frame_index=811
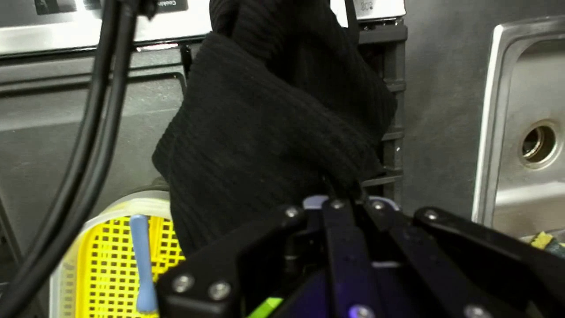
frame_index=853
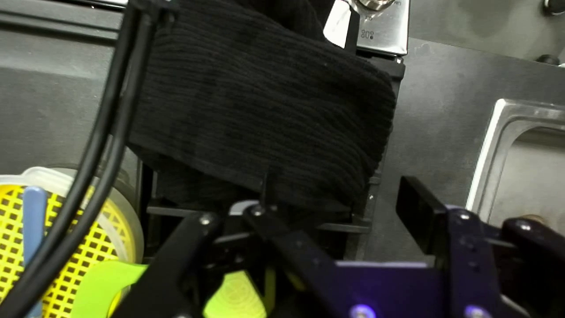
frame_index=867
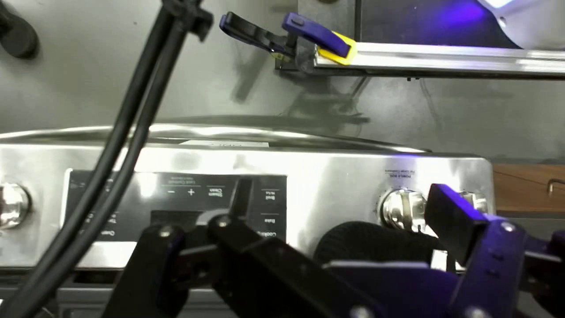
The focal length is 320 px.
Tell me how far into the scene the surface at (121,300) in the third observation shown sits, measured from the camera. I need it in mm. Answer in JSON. {"value_mm": 78}
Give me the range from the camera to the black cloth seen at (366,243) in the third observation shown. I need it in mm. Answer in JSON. {"value_mm": 325}
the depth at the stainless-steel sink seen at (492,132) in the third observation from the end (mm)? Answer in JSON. {"value_mm": 549}
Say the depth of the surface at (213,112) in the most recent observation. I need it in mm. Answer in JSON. {"value_mm": 1218}
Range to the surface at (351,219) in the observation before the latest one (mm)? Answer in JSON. {"value_mm": 382}
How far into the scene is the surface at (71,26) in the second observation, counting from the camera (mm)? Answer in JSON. {"value_mm": 296}
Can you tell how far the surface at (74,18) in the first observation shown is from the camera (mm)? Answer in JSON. {"value_mm": 339}
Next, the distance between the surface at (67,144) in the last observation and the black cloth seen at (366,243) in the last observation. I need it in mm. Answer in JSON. {"value_mm": 350}
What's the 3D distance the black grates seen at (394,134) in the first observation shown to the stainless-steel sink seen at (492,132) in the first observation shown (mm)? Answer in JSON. {"value_mm": 251}
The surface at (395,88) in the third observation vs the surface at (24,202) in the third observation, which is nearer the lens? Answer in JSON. {"value": "surface at (24,202) in the third observation"}
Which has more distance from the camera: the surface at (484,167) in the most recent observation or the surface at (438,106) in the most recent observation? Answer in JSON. {"value": "surface at (438,106) in the most recent observation"}
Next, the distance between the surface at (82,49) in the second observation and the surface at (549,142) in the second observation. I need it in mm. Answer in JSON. {"value_mm": 779}
